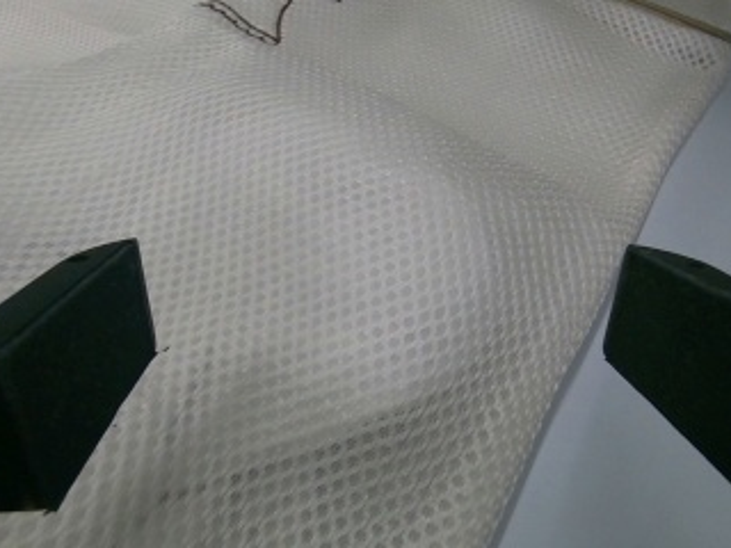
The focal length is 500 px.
For the point at (588, 129) and the point at (311, 256), whose distance to the camera is larger?
[A] the point at (311, 256) [B] the point at (588, 129)
B
Say how far the point at (55, 51) is from the point at (464, 58).
[A] 39.4 centimeters [B] 19.2 centimeters
B
If I'm looking through this camera, how far away is the point at (252, 65)?
[A] 52.1 centimeters [B] 32.7 centimeters [C] 20.5 centimeters
C
Between the point at (419, 119) and the point at (464, 58), which is further from where the shot was taken?
[A] the point at (419, 119) [B] the point at (464, 58)
B
Is the point at (339, 160) nearer than 9.2 centimeters to the camera or not?
[A] No [B] Yes
A
For this image, determine the depth of the point at (55, 51).
[A] 63.2 centimeters [B] 37.9 centimeters [C] 22.7 centimeters [D] 105.4 centimeters
C
Roughly how far is the point at (311, 256) from the point at (252, 65) in the actual scene?
[A] 10.0 centimeters [B] 30.8 centimeters [C] 17.6 centimeters
A
